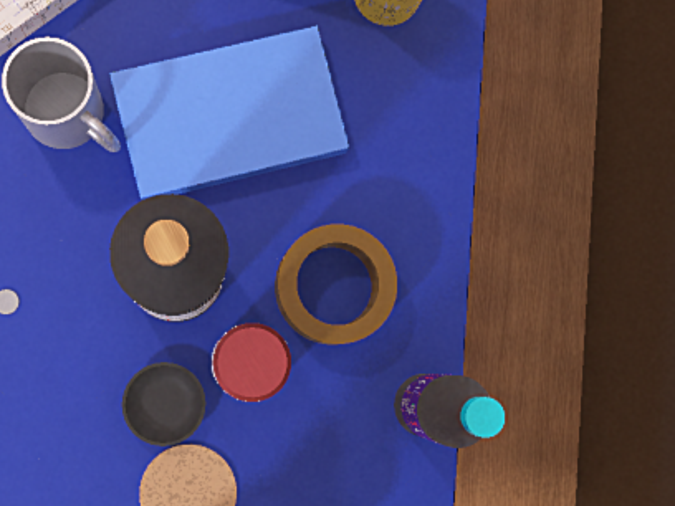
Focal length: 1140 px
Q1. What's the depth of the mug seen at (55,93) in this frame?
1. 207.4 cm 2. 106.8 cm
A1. 2

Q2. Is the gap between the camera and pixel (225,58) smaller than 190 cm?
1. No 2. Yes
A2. 2

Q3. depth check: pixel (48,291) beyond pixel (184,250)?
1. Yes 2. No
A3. 1

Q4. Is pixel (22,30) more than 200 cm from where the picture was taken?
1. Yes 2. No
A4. 2

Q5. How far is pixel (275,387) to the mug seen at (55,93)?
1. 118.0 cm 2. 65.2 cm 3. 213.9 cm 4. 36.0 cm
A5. 4

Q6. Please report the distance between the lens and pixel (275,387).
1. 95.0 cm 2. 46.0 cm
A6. 1

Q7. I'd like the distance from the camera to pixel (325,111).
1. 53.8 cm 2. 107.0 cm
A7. 2

